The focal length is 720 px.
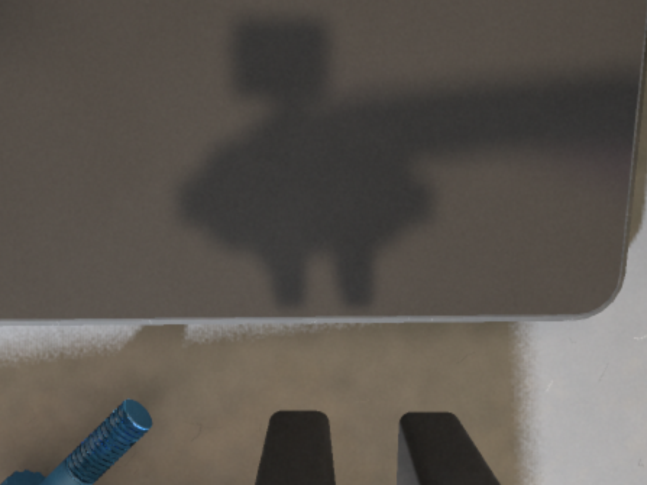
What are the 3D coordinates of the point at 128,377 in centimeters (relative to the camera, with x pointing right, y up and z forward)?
(-4.2, -2.9, 15.3)

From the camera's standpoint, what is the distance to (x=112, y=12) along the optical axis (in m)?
0.128

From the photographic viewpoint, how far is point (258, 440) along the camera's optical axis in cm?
15.9

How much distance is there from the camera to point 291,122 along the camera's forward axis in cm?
13.5

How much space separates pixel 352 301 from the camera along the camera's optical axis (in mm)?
144

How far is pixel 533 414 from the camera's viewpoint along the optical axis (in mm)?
161

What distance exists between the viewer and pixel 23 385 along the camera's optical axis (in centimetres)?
15.2

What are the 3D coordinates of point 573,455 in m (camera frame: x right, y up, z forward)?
(0.055, -0.047, 0.164)

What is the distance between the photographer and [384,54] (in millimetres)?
133

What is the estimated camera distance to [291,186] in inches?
5.41
